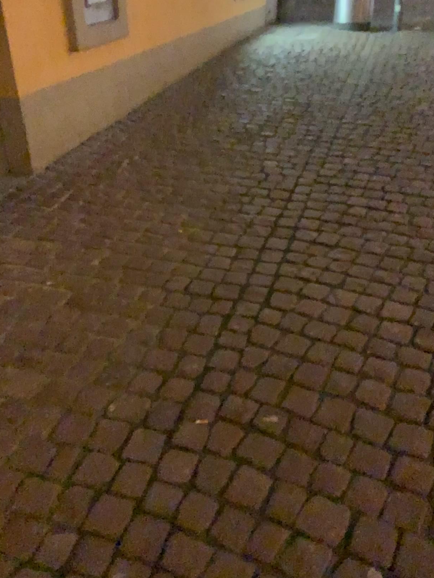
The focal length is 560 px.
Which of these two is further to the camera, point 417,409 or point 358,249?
point 358,249

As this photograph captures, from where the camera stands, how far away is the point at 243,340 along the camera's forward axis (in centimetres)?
191

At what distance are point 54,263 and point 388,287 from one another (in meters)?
1.35

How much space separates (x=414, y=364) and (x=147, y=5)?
3664 millimetres

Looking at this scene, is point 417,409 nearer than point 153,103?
Yes

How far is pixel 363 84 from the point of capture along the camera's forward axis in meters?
4.74

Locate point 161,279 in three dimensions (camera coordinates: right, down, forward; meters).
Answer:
(-0.22, -0.04, 2.24)

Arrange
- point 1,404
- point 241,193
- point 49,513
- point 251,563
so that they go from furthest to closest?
point 241,193 → point 1,404 → point 49,513 → point 251,563

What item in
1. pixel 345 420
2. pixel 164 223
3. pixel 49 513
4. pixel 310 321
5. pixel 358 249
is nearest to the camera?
pixel 49 513

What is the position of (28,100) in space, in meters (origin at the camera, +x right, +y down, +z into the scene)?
(-1.03, -1.02, 3.00)

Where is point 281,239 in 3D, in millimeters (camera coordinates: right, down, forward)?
(290, -224, 2501)

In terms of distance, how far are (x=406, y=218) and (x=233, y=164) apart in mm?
1117

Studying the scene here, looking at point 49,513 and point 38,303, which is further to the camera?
point 38,303

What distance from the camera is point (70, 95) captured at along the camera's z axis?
11.2ft

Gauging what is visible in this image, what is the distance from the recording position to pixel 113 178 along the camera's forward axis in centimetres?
311

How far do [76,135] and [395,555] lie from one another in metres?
3.10

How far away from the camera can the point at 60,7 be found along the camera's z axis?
3.13 m

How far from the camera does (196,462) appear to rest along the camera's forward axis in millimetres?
1499

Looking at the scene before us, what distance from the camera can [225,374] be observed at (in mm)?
1779

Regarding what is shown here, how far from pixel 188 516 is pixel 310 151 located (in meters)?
2.58

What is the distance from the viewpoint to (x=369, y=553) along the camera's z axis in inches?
49.3

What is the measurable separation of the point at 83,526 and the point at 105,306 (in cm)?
89

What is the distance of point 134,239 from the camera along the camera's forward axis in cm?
252
